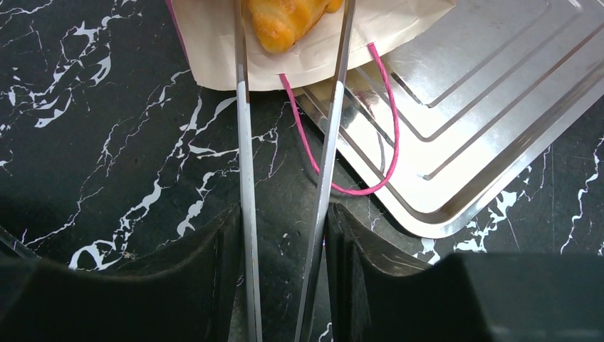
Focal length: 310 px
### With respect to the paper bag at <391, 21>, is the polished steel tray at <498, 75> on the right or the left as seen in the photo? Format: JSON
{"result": "right"}

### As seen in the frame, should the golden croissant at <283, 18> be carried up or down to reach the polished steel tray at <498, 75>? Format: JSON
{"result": "down"}

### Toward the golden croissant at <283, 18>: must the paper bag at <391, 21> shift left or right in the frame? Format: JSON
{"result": "left"}

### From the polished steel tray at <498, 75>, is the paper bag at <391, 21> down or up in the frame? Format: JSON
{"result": "up"}

